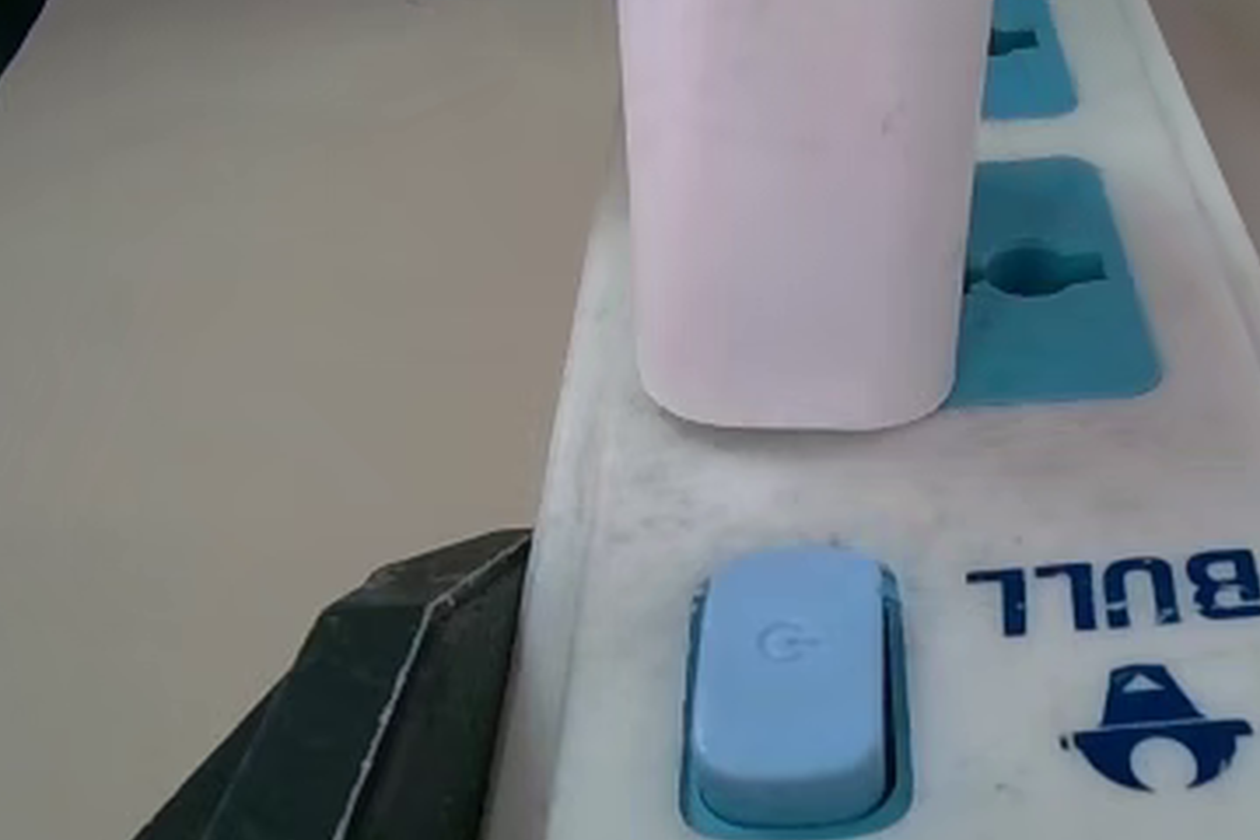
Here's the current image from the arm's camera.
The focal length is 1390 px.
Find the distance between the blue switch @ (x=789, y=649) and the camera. 7.9 centimetres from the camera.
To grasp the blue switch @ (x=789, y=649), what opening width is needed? Best guess: 1.1 centimetres.
